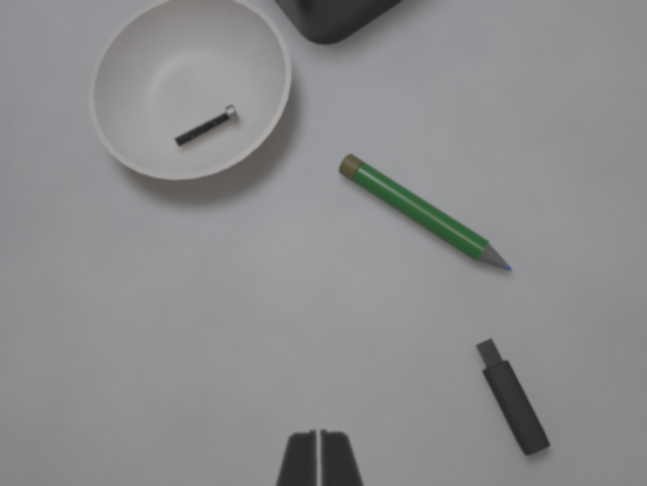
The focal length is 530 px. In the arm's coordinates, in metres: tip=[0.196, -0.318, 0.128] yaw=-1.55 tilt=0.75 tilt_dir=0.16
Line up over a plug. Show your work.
Plug: pixel (513, 400)
Where the gripper would land, going straight down: (360, 399)
Gap right in the image ~ 0.071 m
Gap up in the image ~ -0.001 m
Image right, in the arm's axes = (cos(yaw), sin(yaw)) = (cos(-1.55), sin(-1.55)) = (0.021, -1.000)
Image up, in the arm's axes = (-sin(yaw), cos(yaw)) = (1.000, 0.021)
Move = gap right * image right + gap up * image up = 0.071 * (0.021, -1.000) + (-0.001) * (1.000, 0.021) = (0.000, -0.071) m
Target = tip + move = (0.196, -0.318) + (0.000, -0.071) = (0.196, -0.389) m
Length of the move = sqrt(0.000**2 + (-0.071)**2) = 0.071 m
Lined up already (within 0.02 m)? 0.071 >= 0.02, so no
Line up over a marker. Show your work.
Marker: pixel (421, 212)
Where the gripper would land, going straight down: (360, 399)
Gap right in the image ~ 0.035 m
Gap up in the image ~ 0.091 m
Image right, in the arm's axes = (cos(yaw), sin(yaw)) = (cos(-1.55), sin(-1.55)) = (0.021, -1.000)
Image up, in the arm's axes = (-sin(yaw), cos(yaw)) = (1.000, 0.021)
Move = gap right * image right + gap up * image up = 0.035 * (0.021, -1.000) + 0.091 * (1.000, 0.021) = (0.092, -0.033) m
Target = tip + move = (0.196, -0.318) + (0.092, -0.033) = (0.288, -0.351) m
Length of the move = sqrt(0.092**2 + (-0.033)**2) = 0.098 m
Lined up already (within 0.02 m)? 0.098 >= 0.02, so no
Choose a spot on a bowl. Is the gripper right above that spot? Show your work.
Bowl: pixel (189, 86)
Where the gripper would land, going straight down: (360, 399)
Gap right in the image ~ -0.094 m
Gap up in the image ~ 0.178 m
Image right, in the arm's axes = (cos(yaw), sin(yaw)) = (cos(-1.55), sin(-1.55)) = (0.021, -1.000)
Image up, in the arm's axes = (-sin(yaw), cos(yaw)) = (1.000, 0.021)
Move = gap right * image right + gap up * image up = -0.094 * (0.021, -1.000) + 0.178 * (1.000, 0.021) = (0.176, 0.098) m
Target = tip + move = (0.196, -0.318) + (0.176, 0.098) = (0.372, -0.220) m
Length of the move = sqrt(0.176**2 + 0.098**2) = 0.201 m
Lined up (within 0.02 m)? 0.201 >= 0.02, so no
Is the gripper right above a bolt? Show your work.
Bolt: pixel (207, 126)
Where the gripper would land, going straight down: (360, 399)
Gap right in the image ~ -0.080 m
Gap up in the image ~ 0.148 m
Image right, in the arm's axes = (cos(yaw), sin(yaw)) = (cos(-1.55), sin(-1.55)) = (0.021, -1.000)
Image up, in the arm's axes = (-sin(yaw), cos(yaw)) = (1.000, 0.021)
Move = gap right * image right + gap up * image up = -0.080 * (0.021, -1.000) + 0.148 * (1.000, 0.021) = (0.146, 0.083) m
Target = tip + move = (0.196, -0.318) + (0.146, 0.083) = (0.342, -0.235) m
Length of the move = sqrt(0.146**2 + 0.083**2) = 0.168 m
Lined up (within 0.02 m)? 0.168 >= 0.02, so no
